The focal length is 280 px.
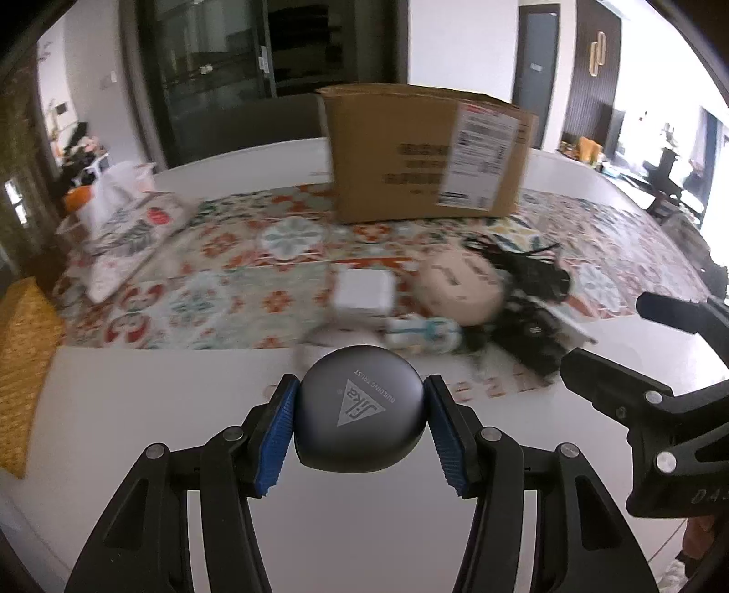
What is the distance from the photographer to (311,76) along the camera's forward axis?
7.441ft

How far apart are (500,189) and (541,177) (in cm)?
30.9

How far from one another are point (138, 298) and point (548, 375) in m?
0.426

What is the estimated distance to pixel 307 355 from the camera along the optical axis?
0.180 m

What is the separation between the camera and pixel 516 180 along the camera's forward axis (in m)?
0.274

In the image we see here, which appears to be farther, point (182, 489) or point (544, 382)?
point (544, 382)

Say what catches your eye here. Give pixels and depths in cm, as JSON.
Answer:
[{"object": "small figurine", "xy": [424, 331], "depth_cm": 19.5}, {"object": "cardboard box", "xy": [424, 155], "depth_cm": 25.3}, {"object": "patterned mat", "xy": [205, 283], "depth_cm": 26.7}, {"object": "white square charger", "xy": [365, 294], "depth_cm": 20.9}, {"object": "dark grey rounded case", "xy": [360, 411], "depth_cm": 10.0}, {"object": "white table", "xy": [365, 538], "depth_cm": 12.7}]

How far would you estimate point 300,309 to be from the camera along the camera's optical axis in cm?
24.0

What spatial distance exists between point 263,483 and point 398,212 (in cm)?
30.0

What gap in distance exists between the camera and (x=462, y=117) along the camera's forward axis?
0.717 feet

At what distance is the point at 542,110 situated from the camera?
219.1cm

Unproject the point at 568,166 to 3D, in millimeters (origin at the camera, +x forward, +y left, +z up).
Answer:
(549, -584, 405)

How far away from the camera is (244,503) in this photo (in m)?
0.054

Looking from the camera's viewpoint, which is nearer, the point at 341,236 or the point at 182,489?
the point at 182,489

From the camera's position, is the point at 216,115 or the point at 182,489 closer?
the point at 182,489

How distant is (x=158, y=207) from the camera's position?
299mm

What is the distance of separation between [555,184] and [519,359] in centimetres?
47.8

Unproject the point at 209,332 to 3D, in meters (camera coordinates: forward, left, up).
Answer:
(0.226, 0.137, -0.020)
